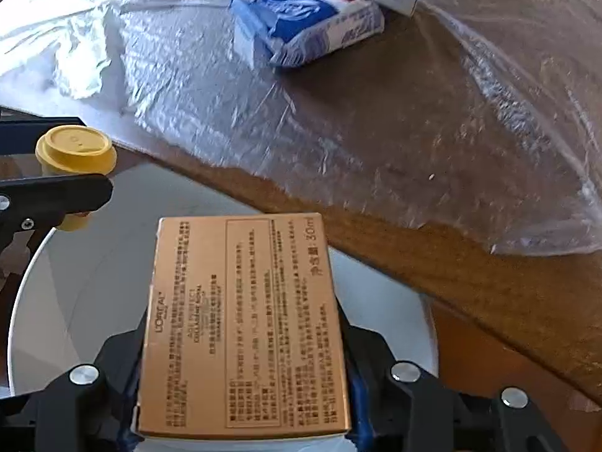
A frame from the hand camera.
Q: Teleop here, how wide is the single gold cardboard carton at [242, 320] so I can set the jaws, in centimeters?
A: 4.6 cm
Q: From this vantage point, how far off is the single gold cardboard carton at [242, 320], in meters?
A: 0.087 m
